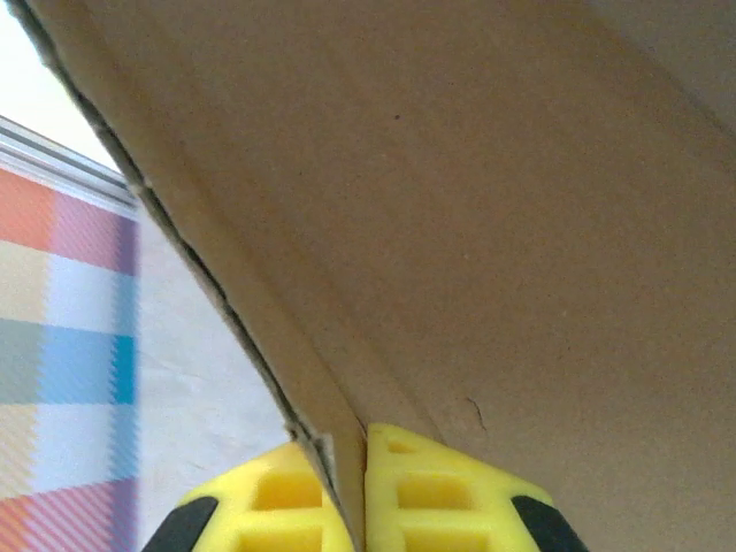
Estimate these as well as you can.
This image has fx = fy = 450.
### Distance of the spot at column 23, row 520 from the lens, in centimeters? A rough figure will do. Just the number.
43

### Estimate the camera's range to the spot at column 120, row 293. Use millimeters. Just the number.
600

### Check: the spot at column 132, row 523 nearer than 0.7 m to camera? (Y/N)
Y

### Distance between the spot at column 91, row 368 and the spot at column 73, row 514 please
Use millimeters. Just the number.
156

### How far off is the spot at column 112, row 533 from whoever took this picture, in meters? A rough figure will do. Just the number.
0.50

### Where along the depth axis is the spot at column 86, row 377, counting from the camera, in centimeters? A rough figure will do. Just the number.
53

